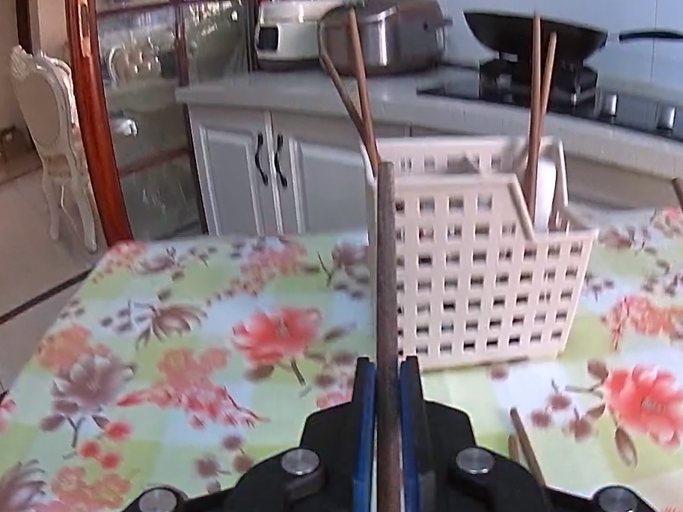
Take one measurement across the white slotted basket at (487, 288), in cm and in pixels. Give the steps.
Real size ~ 16.3 cm
Opposite edges: (482, 138), (505, 360)
Size in the image = sqrt((505 - 482)**2 + (360 - 138)**2) = 223 px
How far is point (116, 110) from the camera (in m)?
1.17
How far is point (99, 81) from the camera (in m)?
1.05
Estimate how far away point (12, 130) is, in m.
3.90
